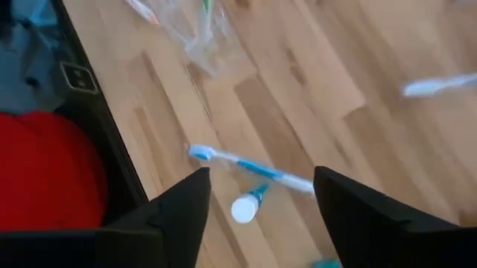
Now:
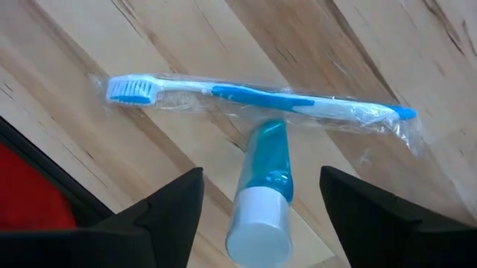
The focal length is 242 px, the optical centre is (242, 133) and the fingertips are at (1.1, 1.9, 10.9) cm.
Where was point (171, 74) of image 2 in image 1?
[220, 150]
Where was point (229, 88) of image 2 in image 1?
[244, 162]
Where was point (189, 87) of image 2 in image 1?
[227, 157]
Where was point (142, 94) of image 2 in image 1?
[205, 155]
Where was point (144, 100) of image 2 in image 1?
[204, 158]
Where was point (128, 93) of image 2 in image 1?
[199, 153]
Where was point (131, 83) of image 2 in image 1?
[202, 149]
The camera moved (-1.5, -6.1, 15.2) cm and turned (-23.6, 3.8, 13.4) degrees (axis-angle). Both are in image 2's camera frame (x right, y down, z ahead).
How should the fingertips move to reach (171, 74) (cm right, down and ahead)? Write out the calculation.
In image 1: (220, 150)
Lens distortion: small
With the camera's turn undone = (220, 150) rotated by (23.6, -3.8, -13.4) degrees = (195, 55)
Disparity in x = 195 - 171 = 24 px
Pixels from centre = 195 - 242 = -47 px
Depth = (focal length × move right - pixels from centre × move ahead) / disparity = (242 × (-1.5) - (-47) × 15.2) / 24 = (-363 - (-714.4)) / 24 = 351.4 / 24 = 14.6 cm
Right of the camera = (x - centre x) × depth / focal length = (171 - 242) × 14.6 / 242 = -4.3 cm
Down from the camera = (y - centre y) × depth / focal length = (74 - 133) × 14.6 / 242 = -3.6 cm
Offset = (right, down, depth) - fingertips = (-4.3, -3.6, 14.6) - (1.1, 1.9, 10.9) = (-5.4, -5.5, 3.7) cm
Is that point where the fingertips would close? no
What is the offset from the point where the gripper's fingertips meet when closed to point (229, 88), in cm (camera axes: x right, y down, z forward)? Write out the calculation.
In image 1: (244, 162)
Lens distortion: small
With the camera's turn undone = (244, 162) rotated by (23.6, -3.8, -13.4) degrees = (222, 62)
Disparity in y = 62 - 88 = -26 px
Pixels from centre = 62 - 133 = -71 px
Depth = (focal length × move down - pixels from centre × move ahead) / disparity = (242 × (-6.1) - (-71) × 15.2) / (-26) = (-1476.2 - (-1079.2)) / (-26) = -397 / (-26) = 15.3 cm
Right of the camera = (x - centre x) × depth / focal length = (229 - 242) × 15.3 / 242 = -0.8 cm
Down from the camera = (y - centre y) × depth / focal length = (88 - 133) × 15.3 / 242 = -2.8 cm
Offset = (right, down, depth) - fingertips = (-0.8, -2.8, 15.3) - (1.1, 1.9, 10.9) = (-1.9, -4.7, 4.4) cm
Is that point where the fingertips would close? no
